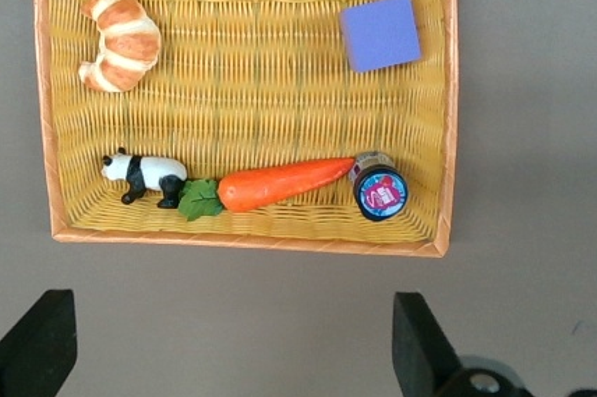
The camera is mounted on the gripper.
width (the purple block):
6.4 centimetres.
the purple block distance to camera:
49.5 centimetres.
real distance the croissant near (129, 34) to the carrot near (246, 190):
19.4 centimetres.
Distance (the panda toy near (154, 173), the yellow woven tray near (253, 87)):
13.6 centimetres.
